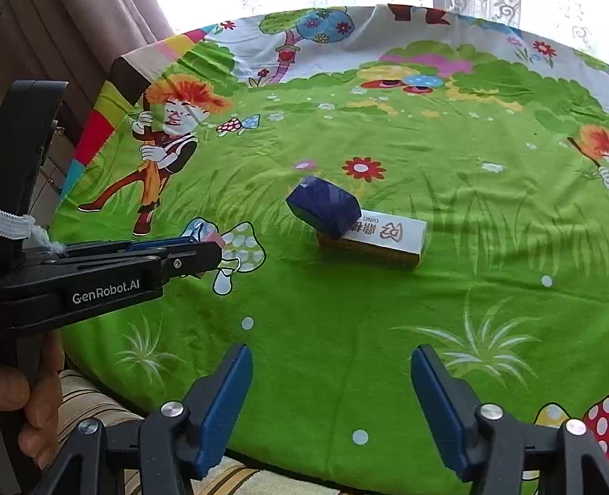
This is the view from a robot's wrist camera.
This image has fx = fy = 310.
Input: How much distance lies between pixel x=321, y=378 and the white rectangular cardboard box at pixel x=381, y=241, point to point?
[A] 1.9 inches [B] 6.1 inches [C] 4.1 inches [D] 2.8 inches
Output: C
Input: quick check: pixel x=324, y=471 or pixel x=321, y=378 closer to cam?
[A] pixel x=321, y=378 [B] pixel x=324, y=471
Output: B
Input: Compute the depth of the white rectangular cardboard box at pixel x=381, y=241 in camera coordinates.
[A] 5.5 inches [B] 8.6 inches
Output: B
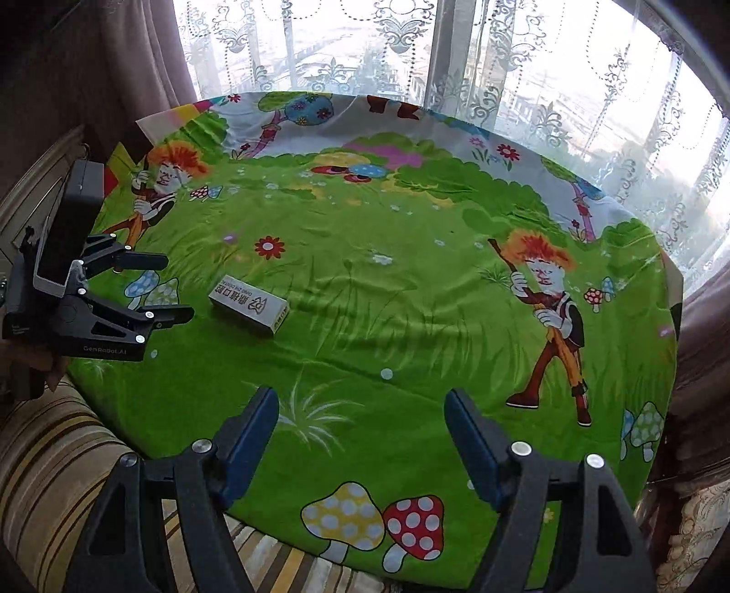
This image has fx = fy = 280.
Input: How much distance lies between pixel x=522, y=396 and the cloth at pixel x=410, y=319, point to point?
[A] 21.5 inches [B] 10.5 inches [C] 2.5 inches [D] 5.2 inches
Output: D
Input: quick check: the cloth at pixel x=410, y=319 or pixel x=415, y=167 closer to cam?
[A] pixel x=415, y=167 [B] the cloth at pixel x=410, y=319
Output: B
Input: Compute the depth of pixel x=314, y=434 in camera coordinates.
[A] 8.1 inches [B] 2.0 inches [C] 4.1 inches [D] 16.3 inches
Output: A
